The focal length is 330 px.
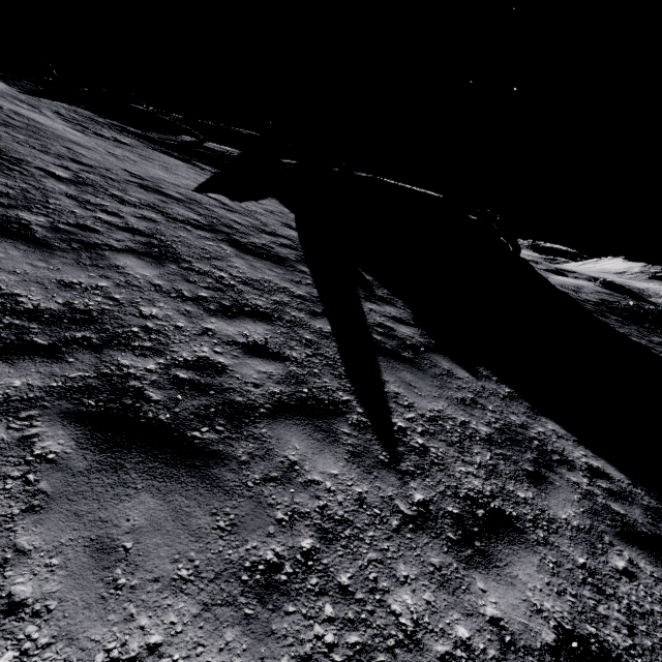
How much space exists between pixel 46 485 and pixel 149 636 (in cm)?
118

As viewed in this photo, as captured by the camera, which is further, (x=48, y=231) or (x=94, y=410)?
(x=48, y=231)

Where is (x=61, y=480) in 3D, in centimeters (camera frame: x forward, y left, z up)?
(225, 183, -102)

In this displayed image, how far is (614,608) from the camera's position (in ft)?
9.81

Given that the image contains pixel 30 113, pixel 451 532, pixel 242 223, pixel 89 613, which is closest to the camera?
pixel 89 613

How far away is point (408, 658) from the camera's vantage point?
2.09 metres

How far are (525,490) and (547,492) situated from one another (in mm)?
372

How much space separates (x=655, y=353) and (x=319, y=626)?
997 inches

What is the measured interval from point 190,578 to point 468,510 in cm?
264

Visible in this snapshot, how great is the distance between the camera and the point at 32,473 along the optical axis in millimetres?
2223

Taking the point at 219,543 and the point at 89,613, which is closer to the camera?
the point at 89,613

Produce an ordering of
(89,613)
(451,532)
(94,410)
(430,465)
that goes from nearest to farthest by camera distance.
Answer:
(89,613)
(94,410)
(451,532)
(430,465)

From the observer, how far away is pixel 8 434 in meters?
2.38

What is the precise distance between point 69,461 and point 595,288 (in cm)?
5092

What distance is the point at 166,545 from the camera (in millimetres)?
2145

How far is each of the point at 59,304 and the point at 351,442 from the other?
12.0 ft

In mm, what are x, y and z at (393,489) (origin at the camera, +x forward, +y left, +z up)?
(3246, -614, -1557)

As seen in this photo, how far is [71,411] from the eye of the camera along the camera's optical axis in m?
2.71

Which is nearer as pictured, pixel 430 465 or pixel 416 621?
pixel 416 621

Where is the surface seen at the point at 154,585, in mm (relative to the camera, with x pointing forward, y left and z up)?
(1948, 1038, -1501)

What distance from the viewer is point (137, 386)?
10.4 ft

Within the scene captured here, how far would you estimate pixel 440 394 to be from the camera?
5.31 metres

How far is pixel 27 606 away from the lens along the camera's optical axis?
5.56ft
